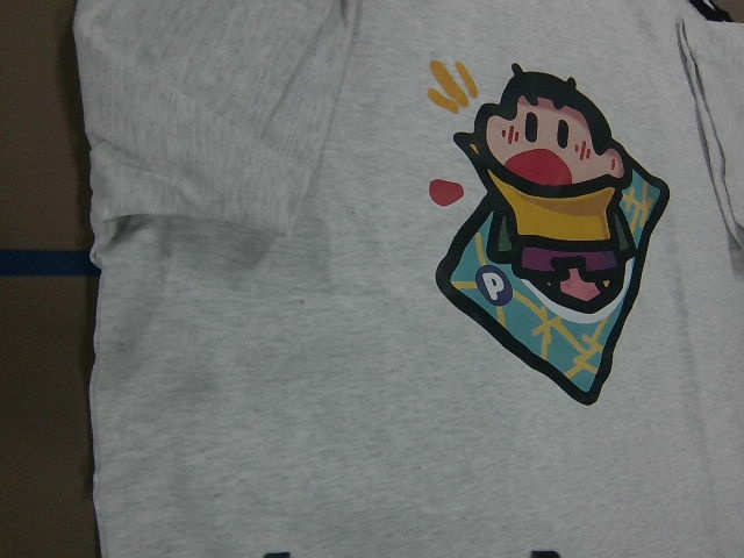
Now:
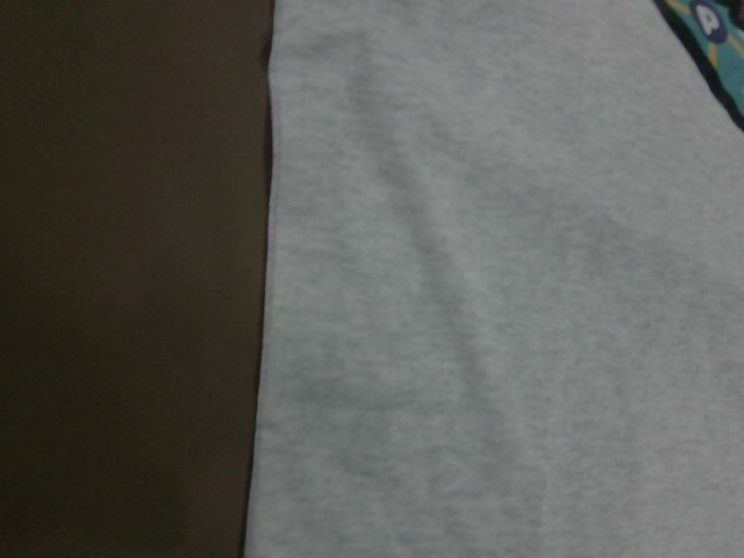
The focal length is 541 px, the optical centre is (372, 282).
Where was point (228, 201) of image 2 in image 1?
out of view
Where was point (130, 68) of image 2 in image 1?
out of view
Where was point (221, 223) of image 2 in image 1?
out of view
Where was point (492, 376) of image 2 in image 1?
out of view
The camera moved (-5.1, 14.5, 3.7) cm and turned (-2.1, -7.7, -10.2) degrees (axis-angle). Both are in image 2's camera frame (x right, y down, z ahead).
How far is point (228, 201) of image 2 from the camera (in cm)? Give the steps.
In image 1: out of view, so can't triangulate
Depth by eye ≈ 17.6 cm
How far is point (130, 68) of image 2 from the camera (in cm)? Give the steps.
In image 1: out of view, so can't triangulate
Depth by eye ≈ 16.6 cm
